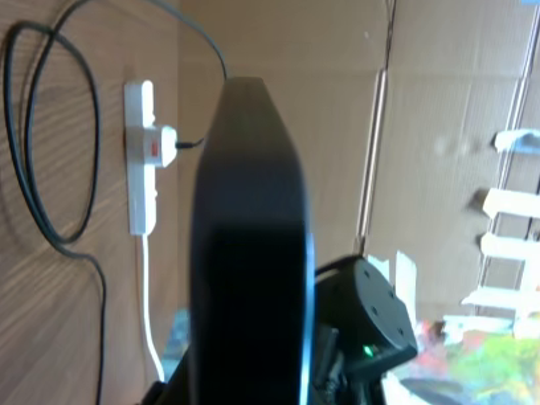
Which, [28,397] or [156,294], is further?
[156,294]

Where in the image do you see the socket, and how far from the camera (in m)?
(140, 155), 0.540 m

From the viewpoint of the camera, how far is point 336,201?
1.015m

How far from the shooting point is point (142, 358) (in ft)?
2.206

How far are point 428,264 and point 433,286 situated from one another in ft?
0.212

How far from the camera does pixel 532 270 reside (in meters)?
1.091

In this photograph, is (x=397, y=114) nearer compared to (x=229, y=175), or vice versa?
(x=229, y=175)

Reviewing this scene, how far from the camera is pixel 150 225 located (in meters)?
0.599

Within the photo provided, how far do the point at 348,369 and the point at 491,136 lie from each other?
2.915 feet

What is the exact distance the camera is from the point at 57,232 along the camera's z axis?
355 mm

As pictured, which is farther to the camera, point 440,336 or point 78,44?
point 440,336

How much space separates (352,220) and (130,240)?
0.591 m

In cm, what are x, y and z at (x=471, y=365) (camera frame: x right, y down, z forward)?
(53.5, 43.4, 117.1)

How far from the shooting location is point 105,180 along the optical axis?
46.9cm

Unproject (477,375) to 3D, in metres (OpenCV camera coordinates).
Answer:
(0.553, 0.462, 1.180)

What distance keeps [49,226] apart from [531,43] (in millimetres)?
1003

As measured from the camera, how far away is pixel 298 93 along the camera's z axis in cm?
93.6

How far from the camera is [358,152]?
98.2cm
